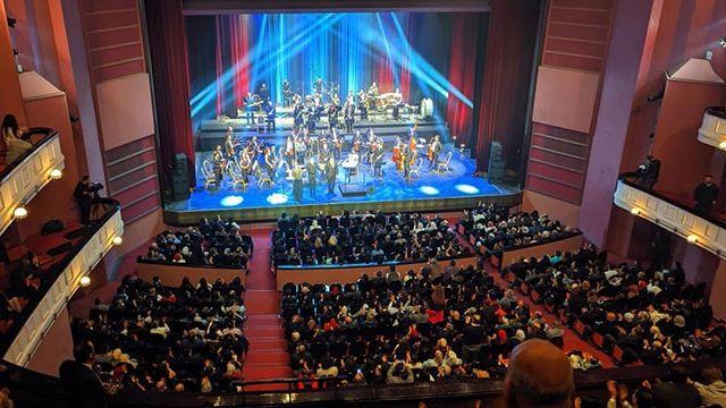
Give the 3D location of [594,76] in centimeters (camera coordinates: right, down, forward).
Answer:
(633, -348, 1678)

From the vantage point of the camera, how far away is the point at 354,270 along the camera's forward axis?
552 inches

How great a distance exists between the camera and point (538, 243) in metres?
15.4

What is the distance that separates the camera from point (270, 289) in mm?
14195

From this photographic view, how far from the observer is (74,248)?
424 inches

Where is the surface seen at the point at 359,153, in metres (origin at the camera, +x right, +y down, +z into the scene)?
(-0.13, -1.62, 19.73)

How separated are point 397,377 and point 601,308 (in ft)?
16.5

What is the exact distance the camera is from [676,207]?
523 inches

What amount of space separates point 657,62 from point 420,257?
747 cm

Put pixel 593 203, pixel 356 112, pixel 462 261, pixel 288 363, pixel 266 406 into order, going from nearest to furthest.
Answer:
pixel 266 406
pixel 288 363
pixel 462 261
pixel 593 203
pixel 356 112

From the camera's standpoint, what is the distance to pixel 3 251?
10211mm

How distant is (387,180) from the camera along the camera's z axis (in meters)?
19.6

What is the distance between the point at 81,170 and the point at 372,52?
12.5m

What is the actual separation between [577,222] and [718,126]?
5603 mm

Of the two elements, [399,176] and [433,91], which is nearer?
[399,176]

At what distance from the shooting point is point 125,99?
1559cm

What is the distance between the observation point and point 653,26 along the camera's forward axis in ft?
48.0

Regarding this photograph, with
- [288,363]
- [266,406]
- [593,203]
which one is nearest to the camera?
[266,406]

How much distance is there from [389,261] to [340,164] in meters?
6.20

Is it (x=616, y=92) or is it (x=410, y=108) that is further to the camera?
(x=410, y=108)

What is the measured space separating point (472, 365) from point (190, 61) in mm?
15478

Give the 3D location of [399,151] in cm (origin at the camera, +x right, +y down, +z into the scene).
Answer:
(117, -167, 1948)

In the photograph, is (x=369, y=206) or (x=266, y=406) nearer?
(x=266, y=406)
